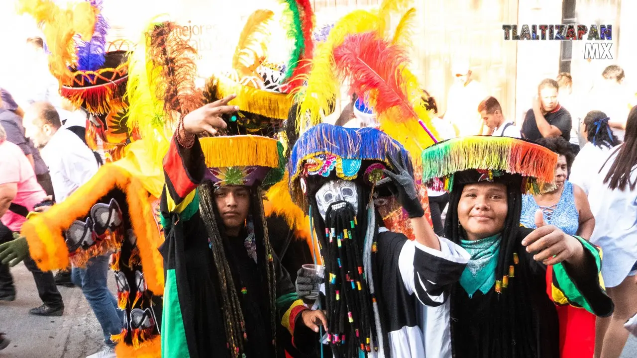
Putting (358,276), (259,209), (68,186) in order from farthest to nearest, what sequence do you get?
1. (68,186)
2. (259,209)
3. (358,276)

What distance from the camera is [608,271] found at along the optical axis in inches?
146

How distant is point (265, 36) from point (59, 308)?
3.43 meters

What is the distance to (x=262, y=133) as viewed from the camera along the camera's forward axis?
9.53 feet

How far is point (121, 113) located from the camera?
13.0 feet

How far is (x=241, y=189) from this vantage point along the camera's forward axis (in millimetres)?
2795

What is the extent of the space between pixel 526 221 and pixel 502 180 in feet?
3.69

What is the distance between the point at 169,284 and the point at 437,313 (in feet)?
3.95

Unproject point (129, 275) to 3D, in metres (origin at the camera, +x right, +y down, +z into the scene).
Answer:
(-1.29, 0.66, 3.74)

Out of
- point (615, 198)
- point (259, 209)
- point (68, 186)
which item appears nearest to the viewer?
point (259, 209)

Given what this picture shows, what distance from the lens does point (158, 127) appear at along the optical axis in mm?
2875

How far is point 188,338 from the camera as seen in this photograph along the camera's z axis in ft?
8.16

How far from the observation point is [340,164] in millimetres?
2361

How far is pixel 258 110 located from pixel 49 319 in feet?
10.9

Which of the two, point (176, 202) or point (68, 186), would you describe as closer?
point (176, 202)

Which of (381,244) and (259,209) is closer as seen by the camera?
(381,244)

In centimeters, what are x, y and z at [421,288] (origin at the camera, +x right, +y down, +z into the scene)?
(40, 42, 212)

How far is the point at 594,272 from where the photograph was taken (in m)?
2.04

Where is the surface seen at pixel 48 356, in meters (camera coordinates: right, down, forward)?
(-2.19, 1.44, 4.46)

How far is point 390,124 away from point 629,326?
187cm

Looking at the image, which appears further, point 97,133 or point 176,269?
point 97,133

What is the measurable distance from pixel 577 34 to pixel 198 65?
3189 mm

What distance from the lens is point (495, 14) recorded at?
484cm
